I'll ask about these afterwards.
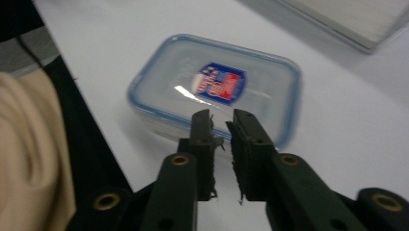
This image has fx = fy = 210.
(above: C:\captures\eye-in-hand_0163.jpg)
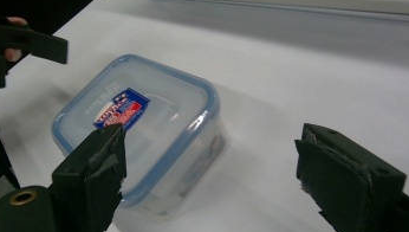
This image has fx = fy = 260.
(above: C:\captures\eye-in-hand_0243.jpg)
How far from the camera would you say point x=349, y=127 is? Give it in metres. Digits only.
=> 0.166
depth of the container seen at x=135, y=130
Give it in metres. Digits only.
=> 0.157
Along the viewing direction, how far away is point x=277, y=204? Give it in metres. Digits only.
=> 0.154
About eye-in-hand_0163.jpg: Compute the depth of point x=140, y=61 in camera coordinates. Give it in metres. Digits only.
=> 0.251
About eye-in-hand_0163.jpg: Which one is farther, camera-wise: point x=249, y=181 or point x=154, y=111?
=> point x=154, y=111
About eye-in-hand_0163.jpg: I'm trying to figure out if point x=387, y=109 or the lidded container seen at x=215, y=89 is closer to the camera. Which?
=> lidded container seen at x=215, y=89
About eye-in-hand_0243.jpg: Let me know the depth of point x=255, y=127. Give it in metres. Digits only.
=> 0.191
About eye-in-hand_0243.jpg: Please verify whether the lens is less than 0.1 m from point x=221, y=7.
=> no
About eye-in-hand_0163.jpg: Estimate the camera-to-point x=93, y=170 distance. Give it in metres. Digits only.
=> 0.196
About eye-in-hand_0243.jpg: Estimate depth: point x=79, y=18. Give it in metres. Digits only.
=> 0.455
